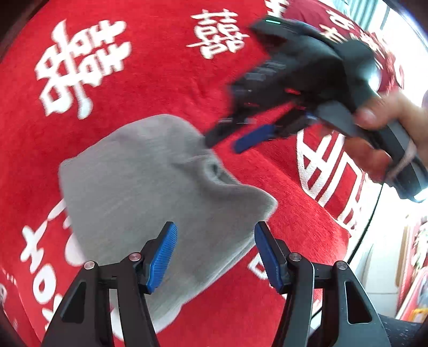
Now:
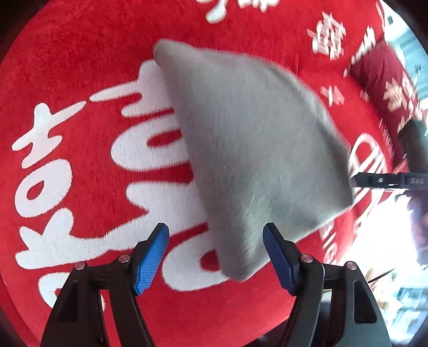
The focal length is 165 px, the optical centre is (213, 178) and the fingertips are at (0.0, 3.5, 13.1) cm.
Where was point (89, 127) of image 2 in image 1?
[54, 239]
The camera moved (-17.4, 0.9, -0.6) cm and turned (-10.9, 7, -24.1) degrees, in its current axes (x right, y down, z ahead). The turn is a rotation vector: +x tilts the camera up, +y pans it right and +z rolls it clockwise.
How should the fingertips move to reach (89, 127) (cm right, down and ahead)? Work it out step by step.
Match in image 1: (54, 239)
Lens distortion: too large to triangulate
Depth by eye: about 15.1 cm
Right of the camera: about -15.0 cm
Down from the camera: about -6.2 cm
Offset = (right, down, depth) - fingertips = (-15.0, -6.2, 15.1) - (0.0, 3.5, 13.1) = (-15.0, -9.7, 2.0) cm
Is that point where the fingertips would close? no
